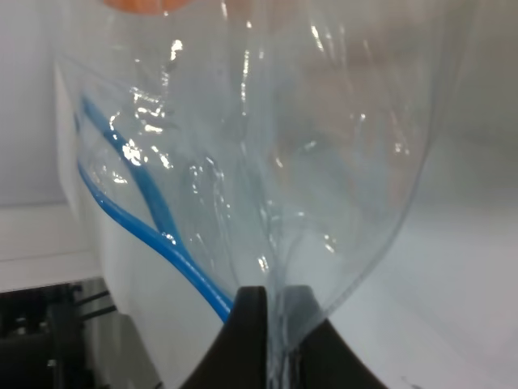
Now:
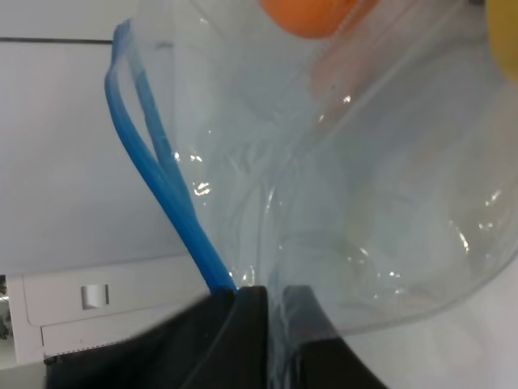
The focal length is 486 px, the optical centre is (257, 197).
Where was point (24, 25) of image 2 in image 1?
out of view
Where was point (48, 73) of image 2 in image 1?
out of view
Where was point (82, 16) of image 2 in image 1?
out of view
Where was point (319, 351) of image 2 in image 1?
on the gripper
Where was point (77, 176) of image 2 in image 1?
out of view
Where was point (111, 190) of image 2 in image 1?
out of view
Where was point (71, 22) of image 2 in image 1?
out of view
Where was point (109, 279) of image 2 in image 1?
out of view
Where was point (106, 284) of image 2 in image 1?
out of view
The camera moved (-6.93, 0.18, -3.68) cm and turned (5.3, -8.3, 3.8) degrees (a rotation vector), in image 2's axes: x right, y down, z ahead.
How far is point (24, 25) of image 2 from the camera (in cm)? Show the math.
Match in image 1: out of view, so can't triangulate
Estimated depth ≈ 62.8 cm
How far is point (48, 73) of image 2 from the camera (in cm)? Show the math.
Match in image 1: out of view, so can't triangulate
Estimated depth ≈ 68.8 cm
